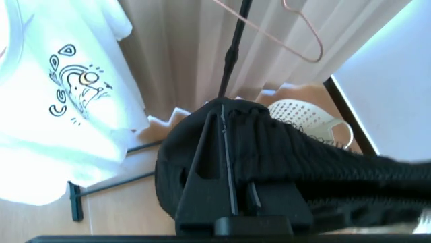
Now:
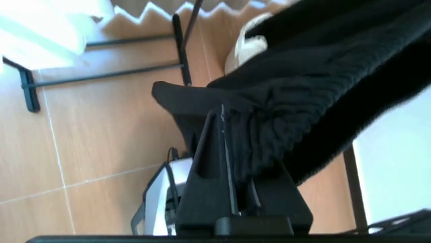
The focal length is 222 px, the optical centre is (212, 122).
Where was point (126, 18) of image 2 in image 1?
[158, 123]
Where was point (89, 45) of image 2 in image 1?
[129, 151]
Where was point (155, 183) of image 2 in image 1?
out of view
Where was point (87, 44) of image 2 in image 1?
[128, 151]
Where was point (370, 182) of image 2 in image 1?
out of view
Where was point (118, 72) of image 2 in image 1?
[153, 172]
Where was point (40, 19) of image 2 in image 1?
[95, 144]
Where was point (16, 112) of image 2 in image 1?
[62, 223]
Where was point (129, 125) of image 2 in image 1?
[165, 223]
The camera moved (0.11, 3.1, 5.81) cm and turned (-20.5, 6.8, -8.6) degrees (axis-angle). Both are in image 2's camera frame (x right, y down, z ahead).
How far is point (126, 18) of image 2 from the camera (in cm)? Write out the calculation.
Match in image 1: (158, 123)
Lens distortion: small
With the camera's turn undone = (158, 123) rotated by (20.5, -6.8, 8.6) degrees = (131, 27)
Disparity in y = 27 - 18 = 9 px, too small to triangulate
Estimated depth ≈ 119.4 cm
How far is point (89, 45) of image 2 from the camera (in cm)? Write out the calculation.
Match in image 1: (129, 151)
Lens distortion: small
With the camera's turn undone = (129, 151) rotated by (20.5, -6.8, 8.6) degrees = (97, 54)
Disparity in y = 54 - 45 = 9 px, too small to triangulate
Estimated depth ≈ 112.7 cm
